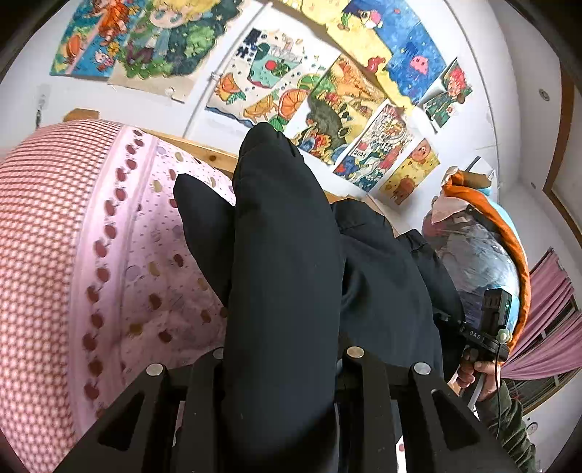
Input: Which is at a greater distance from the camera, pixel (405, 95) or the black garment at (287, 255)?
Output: pixel (405, 95)
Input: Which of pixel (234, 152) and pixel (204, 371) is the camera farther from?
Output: pixel (234, 152)
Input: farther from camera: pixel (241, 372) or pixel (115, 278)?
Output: pixel (115, 278)
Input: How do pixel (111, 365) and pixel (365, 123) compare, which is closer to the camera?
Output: pixel (111, 365)
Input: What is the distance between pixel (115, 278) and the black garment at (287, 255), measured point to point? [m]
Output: 0.217
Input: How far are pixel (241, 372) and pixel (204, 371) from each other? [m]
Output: 0.016
